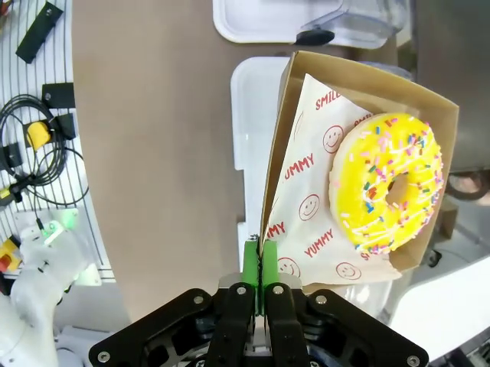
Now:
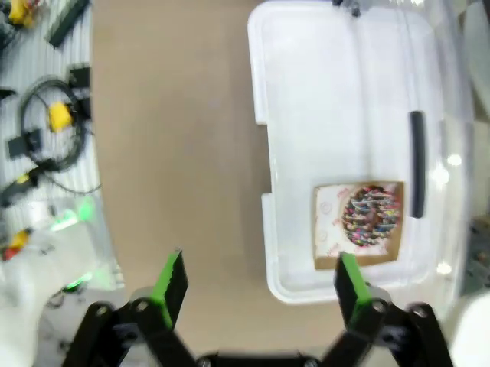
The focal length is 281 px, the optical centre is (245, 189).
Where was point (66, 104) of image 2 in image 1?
[44, 123]
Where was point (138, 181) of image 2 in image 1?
[128, 211]
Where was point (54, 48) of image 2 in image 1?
[27, 64]
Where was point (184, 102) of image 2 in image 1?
[168, 147]
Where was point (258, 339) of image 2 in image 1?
hidden
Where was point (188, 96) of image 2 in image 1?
[172, 142]
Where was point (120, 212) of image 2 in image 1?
[113, 236]
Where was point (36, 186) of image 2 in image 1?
[18, 199]
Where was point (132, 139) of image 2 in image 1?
[122, 176]
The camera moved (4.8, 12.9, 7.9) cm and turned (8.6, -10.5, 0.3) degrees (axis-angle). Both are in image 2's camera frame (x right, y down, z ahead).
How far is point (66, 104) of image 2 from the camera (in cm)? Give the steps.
In image 1: (44, 123)
Lens distortion: too large to triangulate
Estimated depth ≈ 52.8 cm
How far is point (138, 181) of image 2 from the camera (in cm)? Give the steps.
In image 1: (128, 211)
Lens distortion: too large to triangulate
Estimated depth ≈ 42.5 cm
